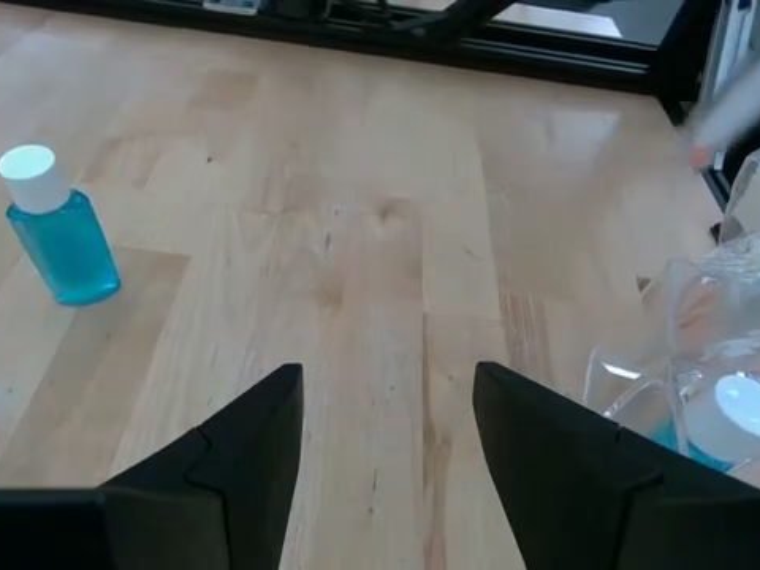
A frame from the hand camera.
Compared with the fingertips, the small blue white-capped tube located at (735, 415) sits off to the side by 4.6 inches right.
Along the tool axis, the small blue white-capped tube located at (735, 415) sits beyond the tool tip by 1.7 inches.
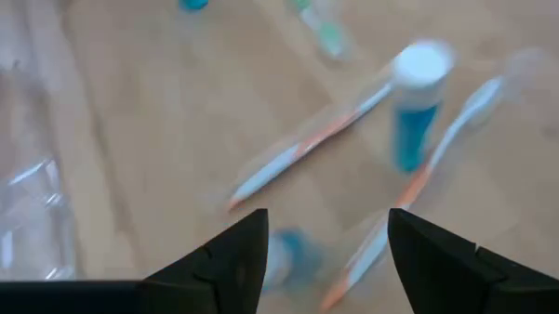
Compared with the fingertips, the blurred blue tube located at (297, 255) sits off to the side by 0.5 inches left.
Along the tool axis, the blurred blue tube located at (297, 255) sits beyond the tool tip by 2.8 inches.
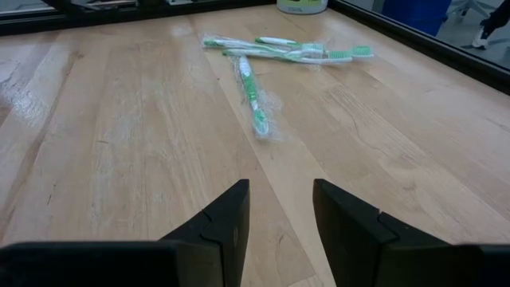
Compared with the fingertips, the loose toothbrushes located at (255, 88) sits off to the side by 0.5 inches left.
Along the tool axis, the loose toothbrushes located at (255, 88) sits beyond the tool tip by 8.3 inches.
